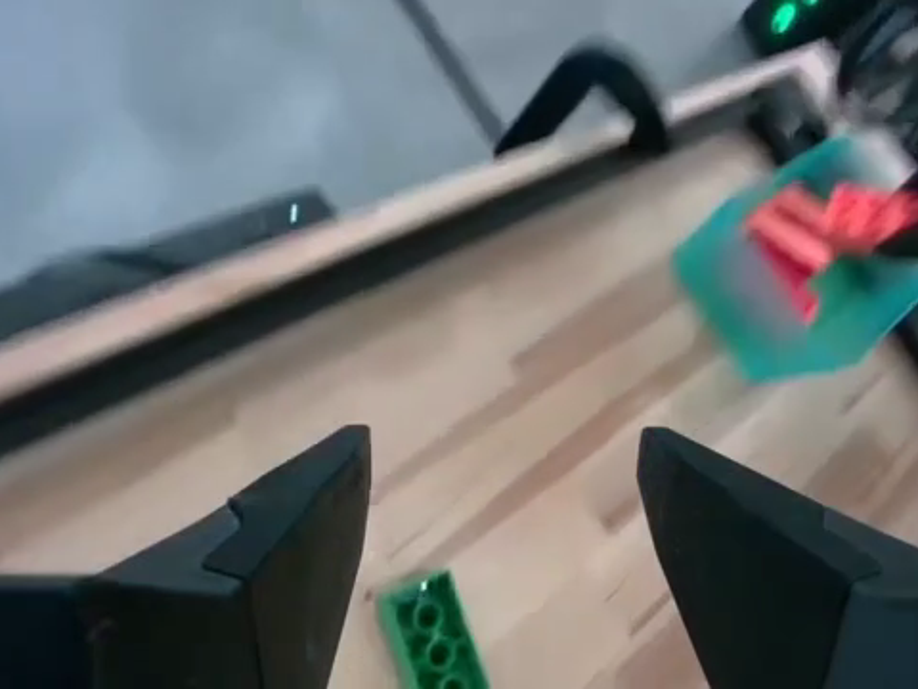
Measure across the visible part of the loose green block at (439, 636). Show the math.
Actual size: about 3.4 cm
Edges: (393, 652), (467, 627)
Size in the image = sqrt((467 - 393)^2 + (652 - 627)^2) = 78 px
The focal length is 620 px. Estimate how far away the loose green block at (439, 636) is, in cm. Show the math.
Distance = focal length * actual size / size in the image = 620 * 3.4 / 78 = 27.0 cm
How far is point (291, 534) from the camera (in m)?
0.07
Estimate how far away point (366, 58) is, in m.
1.57
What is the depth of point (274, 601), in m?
0.06
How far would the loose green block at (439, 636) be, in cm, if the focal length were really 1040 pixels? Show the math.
Distance = focal length * actual size / size in the image = 1040 * 3.4 / 78 = 45.3 cm
